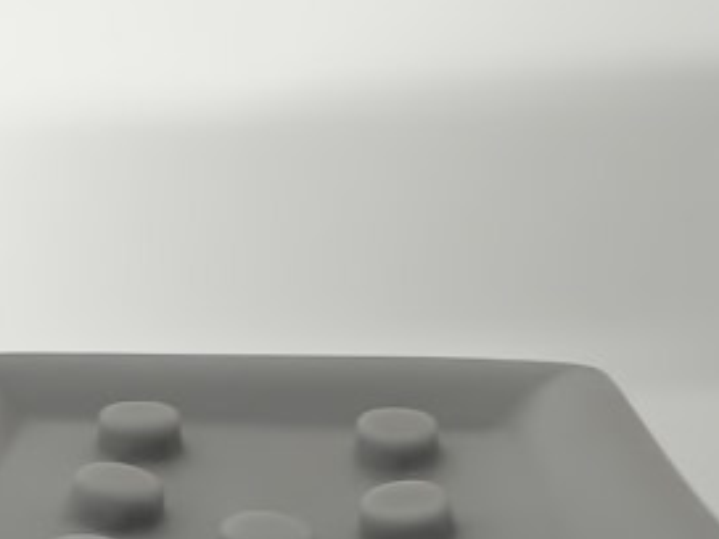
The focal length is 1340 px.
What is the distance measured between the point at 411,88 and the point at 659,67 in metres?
0.044

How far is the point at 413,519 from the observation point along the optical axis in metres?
0.083

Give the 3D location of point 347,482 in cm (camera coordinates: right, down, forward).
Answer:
(-0.1, 1.5, 9.1)

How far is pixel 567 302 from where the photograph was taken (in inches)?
10.16

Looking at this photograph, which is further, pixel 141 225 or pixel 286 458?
pixel 141 225

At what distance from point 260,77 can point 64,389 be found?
15.2cm

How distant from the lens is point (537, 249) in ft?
0.840

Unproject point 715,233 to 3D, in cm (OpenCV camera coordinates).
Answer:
(6.6, -0.6, 25.7)

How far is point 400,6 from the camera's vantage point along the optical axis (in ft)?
0.809

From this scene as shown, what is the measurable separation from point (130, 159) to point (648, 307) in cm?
10.1

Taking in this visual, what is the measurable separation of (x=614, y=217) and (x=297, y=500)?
0.581 ft

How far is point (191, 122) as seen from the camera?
0.248 m

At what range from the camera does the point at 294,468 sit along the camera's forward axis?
0.093 m

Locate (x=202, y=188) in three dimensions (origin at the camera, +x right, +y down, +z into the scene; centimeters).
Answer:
(-2.9, -1.5, 25.0)

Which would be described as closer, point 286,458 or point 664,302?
point 286,458

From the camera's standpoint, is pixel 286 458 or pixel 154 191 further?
pixel 154 191

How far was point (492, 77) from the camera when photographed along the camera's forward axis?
25.0 centimetres

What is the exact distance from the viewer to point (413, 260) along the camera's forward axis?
0.837 feet

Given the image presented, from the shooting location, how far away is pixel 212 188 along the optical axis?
0.822 ft
